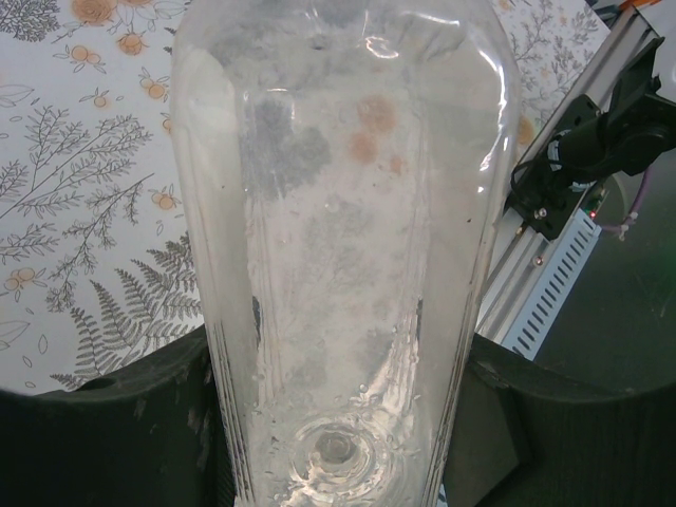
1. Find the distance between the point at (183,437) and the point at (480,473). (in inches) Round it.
2 in
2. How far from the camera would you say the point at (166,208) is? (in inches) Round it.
13 in
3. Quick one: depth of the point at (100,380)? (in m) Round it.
0.08 m
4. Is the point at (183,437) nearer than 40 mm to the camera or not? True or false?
false
